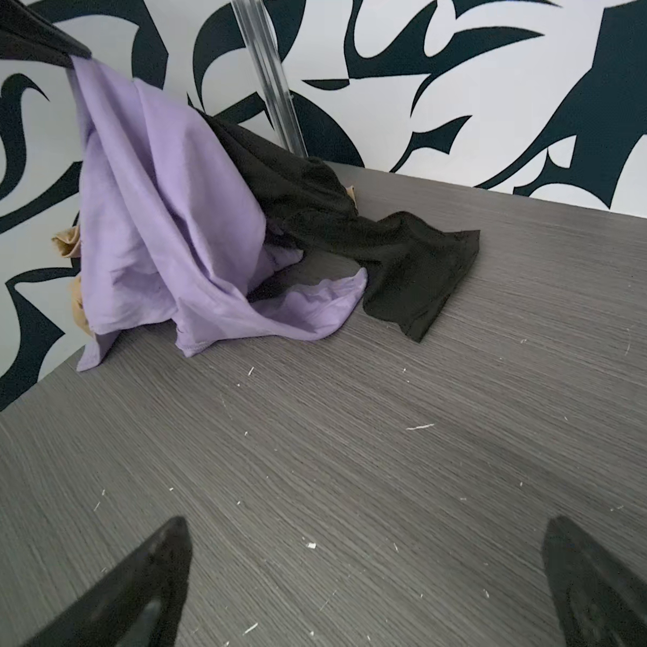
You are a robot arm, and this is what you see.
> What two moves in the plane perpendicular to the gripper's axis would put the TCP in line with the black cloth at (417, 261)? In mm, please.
right by 58mm and down by 39mm
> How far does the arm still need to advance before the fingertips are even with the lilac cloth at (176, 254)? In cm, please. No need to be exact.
25cm
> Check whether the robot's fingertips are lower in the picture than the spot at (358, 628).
no
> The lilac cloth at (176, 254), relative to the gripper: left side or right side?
left
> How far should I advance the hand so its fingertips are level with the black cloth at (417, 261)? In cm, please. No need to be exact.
34cm
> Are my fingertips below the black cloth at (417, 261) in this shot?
yes
